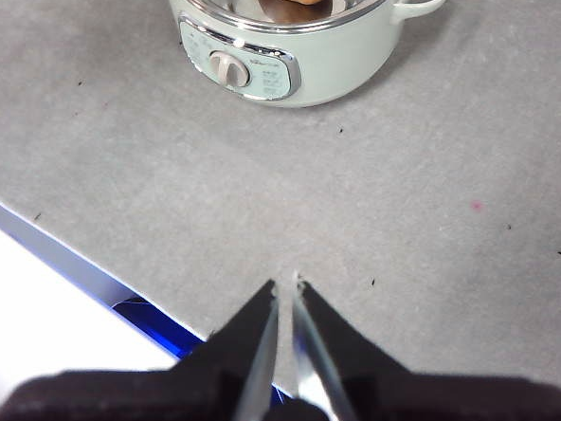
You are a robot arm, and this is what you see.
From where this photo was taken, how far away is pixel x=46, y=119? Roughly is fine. 481 mm
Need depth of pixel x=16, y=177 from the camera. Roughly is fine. 463 mm
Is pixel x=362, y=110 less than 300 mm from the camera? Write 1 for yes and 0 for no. 0
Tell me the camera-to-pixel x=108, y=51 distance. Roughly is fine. 504 mm
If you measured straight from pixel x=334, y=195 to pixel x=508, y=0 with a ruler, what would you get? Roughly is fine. 324 mm
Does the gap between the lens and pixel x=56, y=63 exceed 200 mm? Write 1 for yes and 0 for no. 1
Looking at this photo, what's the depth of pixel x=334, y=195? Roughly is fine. 446 mm
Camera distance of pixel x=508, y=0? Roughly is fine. 503 mm
